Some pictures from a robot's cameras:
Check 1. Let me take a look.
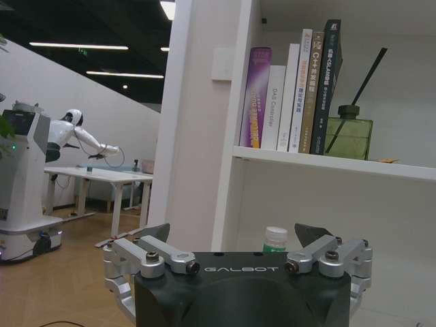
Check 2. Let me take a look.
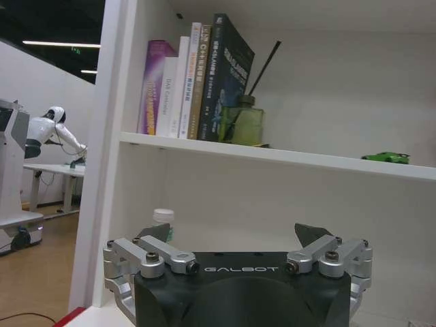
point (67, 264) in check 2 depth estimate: 7.6 feet
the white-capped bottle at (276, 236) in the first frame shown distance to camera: 1.6 feet
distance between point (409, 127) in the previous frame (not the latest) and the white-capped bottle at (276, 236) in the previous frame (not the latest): 1.4 feet
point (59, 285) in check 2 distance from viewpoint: 6.5 feet
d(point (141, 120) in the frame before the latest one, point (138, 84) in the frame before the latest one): 3.8 feet
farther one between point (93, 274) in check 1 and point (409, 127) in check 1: point (93, 274) in check 1
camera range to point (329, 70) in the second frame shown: 2.2 feet
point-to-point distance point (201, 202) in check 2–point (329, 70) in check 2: 1.5 feet
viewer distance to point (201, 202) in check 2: 2.4 feet
